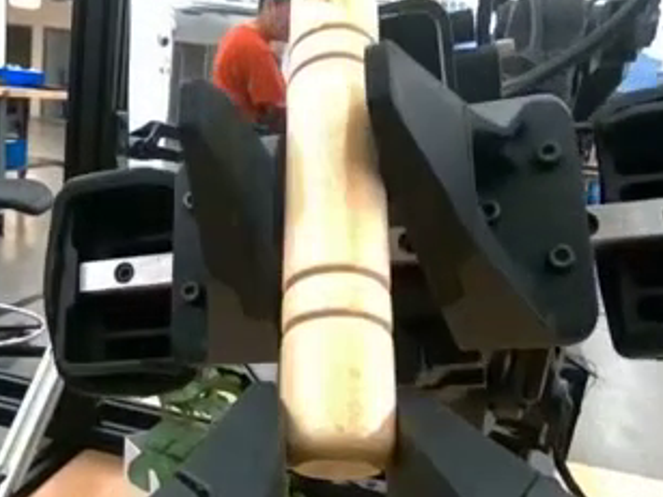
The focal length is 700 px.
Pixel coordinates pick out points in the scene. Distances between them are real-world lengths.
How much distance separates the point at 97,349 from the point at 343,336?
0.393ft

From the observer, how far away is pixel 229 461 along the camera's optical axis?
76 millimetres

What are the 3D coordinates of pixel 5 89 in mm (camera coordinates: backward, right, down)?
(-4444, -2121, -1035)

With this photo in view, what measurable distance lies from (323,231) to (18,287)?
3.461 meters

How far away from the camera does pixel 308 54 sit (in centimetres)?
12.6

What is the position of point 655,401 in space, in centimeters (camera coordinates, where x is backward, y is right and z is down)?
(-315.2, 142.8, 68.1)

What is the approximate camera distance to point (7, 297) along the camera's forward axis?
3.055 meters

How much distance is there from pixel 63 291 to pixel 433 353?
4.18 inches

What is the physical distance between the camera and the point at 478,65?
8.64 inches

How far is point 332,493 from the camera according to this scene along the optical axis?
1.821 ft

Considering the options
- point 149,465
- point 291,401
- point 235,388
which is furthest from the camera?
point 235,388

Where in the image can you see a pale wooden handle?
[330, 239]

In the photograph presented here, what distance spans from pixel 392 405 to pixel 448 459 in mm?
19

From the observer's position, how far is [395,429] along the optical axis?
9.4 cm

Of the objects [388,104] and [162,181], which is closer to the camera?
[388,104]

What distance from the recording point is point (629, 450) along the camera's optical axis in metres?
2.612

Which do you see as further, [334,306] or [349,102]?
[349,102]

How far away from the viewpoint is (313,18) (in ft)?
0.429
